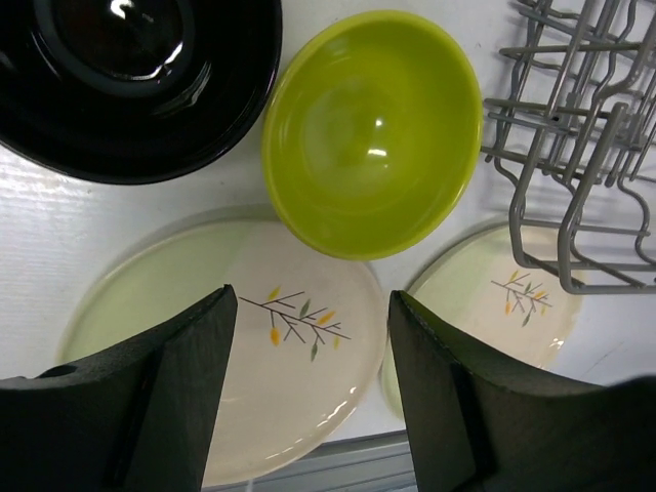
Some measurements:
Tell me if the plate @ x=311, y=332 is up or down from the bowl @ x=374, y=122 in this photo.
Down
In this photo, is the gripper on the left or the right side of the bowl @ x=374, y=122?
Left
